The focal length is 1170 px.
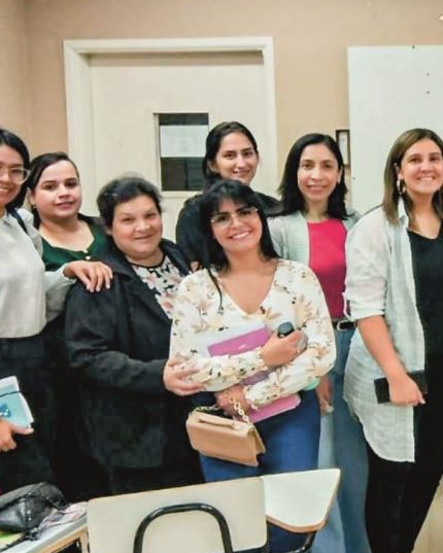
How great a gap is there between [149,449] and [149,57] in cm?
315

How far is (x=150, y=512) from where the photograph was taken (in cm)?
234

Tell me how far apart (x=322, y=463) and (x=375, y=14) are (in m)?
2.79

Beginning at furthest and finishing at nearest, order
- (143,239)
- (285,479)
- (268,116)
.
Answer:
1. (268,116)
2. (143,239)
3. (285,479)

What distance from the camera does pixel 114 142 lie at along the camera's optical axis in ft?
20.1

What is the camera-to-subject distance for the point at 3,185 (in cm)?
316

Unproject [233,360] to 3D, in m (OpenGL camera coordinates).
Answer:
(0.03, -0.23, -3.14)

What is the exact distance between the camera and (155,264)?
3448 millimetres

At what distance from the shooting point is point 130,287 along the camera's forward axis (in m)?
3.39

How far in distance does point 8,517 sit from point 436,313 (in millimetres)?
1500

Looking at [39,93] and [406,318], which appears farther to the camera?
[39,93]

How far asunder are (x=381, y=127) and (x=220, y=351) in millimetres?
2812

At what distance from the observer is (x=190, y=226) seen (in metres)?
3.67

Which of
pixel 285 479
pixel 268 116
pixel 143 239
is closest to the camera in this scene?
pixel 285 479

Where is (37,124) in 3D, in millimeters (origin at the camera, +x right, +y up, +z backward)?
(-949, 785, -6100)

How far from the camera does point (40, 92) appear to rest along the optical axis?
6.09m

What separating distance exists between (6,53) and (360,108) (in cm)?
178

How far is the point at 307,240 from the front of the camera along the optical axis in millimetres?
3667

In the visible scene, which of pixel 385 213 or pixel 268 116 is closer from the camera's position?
pixel 385 213

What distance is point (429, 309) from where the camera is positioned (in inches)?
137

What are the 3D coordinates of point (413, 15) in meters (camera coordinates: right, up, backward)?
(0.93, 1.25, -5.69)

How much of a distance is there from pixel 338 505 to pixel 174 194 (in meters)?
2.70

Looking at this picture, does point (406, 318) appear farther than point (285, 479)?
Yes
